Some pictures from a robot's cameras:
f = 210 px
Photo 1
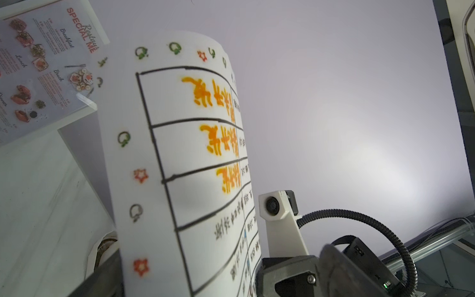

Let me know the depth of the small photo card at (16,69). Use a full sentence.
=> From where the picture was taken, the small photo card at (16,69) is about 0.297 m away.
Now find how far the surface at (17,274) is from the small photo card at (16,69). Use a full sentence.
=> The segment joining the small photo card at (16,69) and the surface at (17,274) has a length of 0.268 m.
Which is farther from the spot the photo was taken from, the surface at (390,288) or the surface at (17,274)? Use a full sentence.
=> Between the surface at (390,288) and the surface at (17,274), the one lying at greater depth is the surface at (17,274).
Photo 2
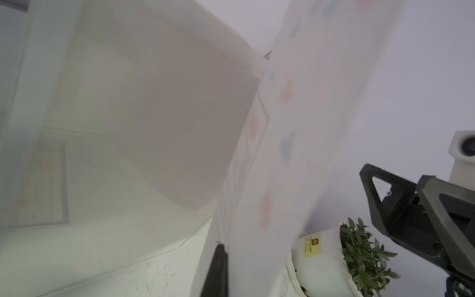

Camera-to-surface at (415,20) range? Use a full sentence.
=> The surface at (415,20) sits 0.551 m from the camera.
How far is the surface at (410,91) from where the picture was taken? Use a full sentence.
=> From the viewpoint of this photo, the surface at (410,91) is 0.571 m away.
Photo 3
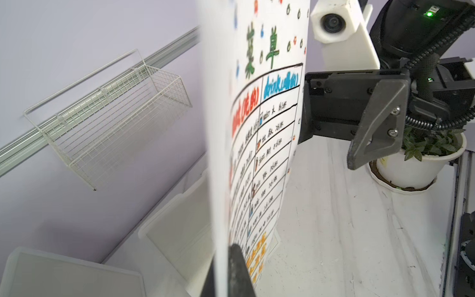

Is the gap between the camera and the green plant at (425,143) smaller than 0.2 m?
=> no
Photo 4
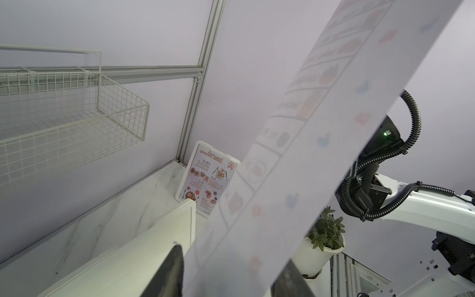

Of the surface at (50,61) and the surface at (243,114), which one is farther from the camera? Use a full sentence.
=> Of the surface at (243,114) and the surface at (50,61), the more remote from the camera is the surface at (243,114).
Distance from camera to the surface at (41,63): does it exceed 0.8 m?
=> no
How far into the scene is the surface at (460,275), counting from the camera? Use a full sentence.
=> In camera coordinates, the surface at (460,275) has a depth of 0.402 m.
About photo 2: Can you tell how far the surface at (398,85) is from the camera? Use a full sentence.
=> The estimated depth of the surface at (398,85) from the camera is 0.584 m.
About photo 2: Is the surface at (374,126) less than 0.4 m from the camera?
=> no
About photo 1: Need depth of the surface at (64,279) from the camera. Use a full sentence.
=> The distance between the lens and the surface at (64,279) is 0.345 m.
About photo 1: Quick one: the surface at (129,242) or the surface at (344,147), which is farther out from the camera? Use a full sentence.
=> Comparing the surface at (129,242) and the surface at (344,147), the more distant object is the surface at (344,147).
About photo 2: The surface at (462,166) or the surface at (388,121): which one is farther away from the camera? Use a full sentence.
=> In terms of distance to the camera, between the surface at (462,166) and the surface at (388,121) the larger belongs to the surface at (388,121).
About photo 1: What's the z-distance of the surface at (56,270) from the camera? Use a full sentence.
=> The z-distance from the camera to the surface at (56,270) is 0.339 m.
